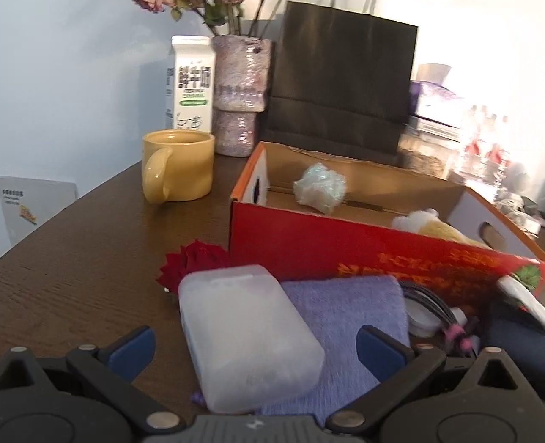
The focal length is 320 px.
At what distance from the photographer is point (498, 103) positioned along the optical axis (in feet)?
1.922

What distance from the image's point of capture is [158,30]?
2.034 ft

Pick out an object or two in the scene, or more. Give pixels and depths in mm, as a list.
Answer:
- purple cloth pouch (347, 319): 199 mm
- yellow mug (178, 167): 368 mm
- frosted plastic box (246, 336): 153 mm
- red rose (195, 260): 225 mm
- black paper bag (343, 82): 539 mm
- red cardboard box (343, 251): 239 mm

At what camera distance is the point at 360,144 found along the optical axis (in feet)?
1.893

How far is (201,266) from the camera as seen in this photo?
0.734ft

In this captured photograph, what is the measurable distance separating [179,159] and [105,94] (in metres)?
0.531

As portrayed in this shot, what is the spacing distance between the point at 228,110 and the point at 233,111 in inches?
0.44

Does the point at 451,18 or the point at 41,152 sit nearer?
the point at 451,18

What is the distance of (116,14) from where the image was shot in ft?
1.974

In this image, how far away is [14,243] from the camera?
94.2cm

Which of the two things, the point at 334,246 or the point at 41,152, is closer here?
the point at 334,246

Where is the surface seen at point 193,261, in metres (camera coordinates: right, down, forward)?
(-0.057, 0.029, 0.224)

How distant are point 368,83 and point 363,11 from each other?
205 millimetres

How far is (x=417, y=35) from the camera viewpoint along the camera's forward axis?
18.35 inches

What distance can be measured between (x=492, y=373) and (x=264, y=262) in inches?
7.65

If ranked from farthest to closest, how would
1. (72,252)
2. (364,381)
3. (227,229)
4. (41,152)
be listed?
(41,152), (227,229), (72,252), (364,381)

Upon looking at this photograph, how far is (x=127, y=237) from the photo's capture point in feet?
0.994

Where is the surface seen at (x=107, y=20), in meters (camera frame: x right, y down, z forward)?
(-0.410, -0.530, 0.609)
